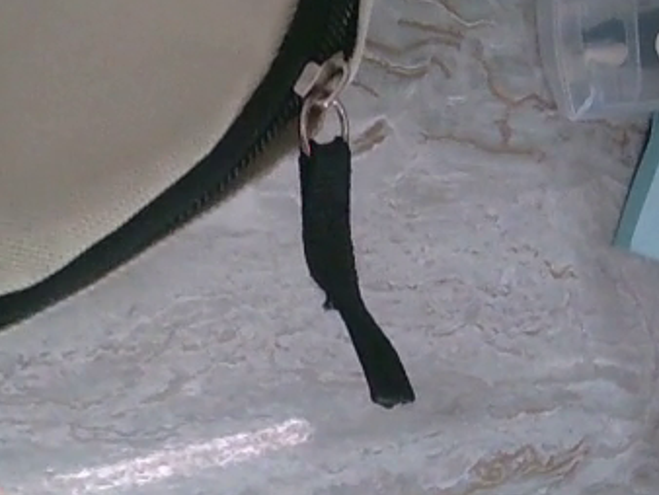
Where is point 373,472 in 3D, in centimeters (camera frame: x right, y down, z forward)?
(1.3, 6.8, 22.9)

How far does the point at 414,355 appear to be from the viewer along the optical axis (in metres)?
0.231

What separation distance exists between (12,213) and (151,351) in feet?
0.171

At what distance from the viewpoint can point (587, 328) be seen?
266mm

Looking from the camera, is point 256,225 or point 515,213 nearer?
point 256,225

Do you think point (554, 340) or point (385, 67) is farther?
point (554, 340)

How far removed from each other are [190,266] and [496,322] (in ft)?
0.342

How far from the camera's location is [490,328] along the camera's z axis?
0.244m

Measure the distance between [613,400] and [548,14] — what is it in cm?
13.7

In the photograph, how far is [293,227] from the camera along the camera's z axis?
0.206m

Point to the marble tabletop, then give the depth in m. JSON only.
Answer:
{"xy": [176, 455], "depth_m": 0.197}

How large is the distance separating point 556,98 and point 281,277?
10.3 cm

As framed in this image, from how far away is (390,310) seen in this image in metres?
0.225

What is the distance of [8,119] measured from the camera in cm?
15.5

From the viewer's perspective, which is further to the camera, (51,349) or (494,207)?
(494,207)

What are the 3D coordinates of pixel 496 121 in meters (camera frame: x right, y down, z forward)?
(0.050, -0.038, 0.234)

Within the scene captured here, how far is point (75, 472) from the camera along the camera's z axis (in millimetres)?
185

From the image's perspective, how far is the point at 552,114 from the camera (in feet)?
0.806
